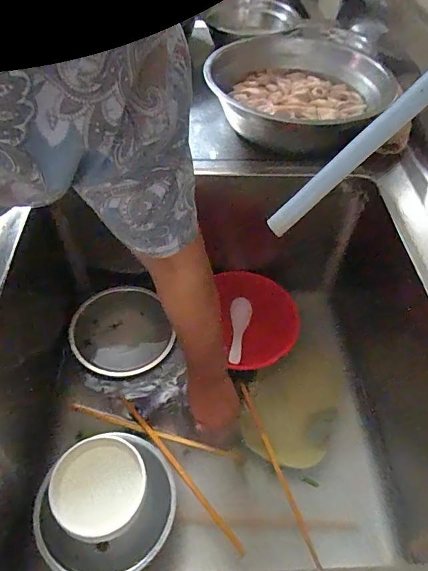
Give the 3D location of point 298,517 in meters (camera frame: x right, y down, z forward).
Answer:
(0.107, 0.294, 0.524)

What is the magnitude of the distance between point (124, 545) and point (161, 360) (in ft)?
0.81

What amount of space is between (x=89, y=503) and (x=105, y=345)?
0.23 metres

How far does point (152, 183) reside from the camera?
31.6 cm

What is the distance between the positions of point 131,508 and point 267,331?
35.8cm

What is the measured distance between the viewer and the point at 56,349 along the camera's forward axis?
0.65 meters

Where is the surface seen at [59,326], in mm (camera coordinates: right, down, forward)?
(-247, 66, 662)

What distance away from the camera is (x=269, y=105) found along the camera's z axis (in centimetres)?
64.2

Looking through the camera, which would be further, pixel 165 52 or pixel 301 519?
pixel 301 519

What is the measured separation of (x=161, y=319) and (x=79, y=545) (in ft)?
1.06

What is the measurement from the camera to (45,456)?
0.56 meters

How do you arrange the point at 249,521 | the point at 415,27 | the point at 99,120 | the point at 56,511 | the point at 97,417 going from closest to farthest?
the point at 99,120, the point at 56,511, the point at 249,521, the point at 97,417, the point at 415,27

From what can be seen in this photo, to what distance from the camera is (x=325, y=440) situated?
2.059 feet

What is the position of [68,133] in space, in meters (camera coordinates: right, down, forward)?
(-0.085, -0.089, 0.241)

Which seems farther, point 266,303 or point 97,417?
point 266,303

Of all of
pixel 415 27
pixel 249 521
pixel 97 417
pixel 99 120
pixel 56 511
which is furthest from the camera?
pixel 415 27

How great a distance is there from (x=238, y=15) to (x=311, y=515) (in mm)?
925

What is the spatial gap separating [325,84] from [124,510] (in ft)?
2.29

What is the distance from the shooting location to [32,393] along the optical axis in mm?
607

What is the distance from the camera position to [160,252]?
39.7 centimetres

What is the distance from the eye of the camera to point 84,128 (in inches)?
9.50

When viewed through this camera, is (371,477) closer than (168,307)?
No

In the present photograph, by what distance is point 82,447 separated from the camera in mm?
527
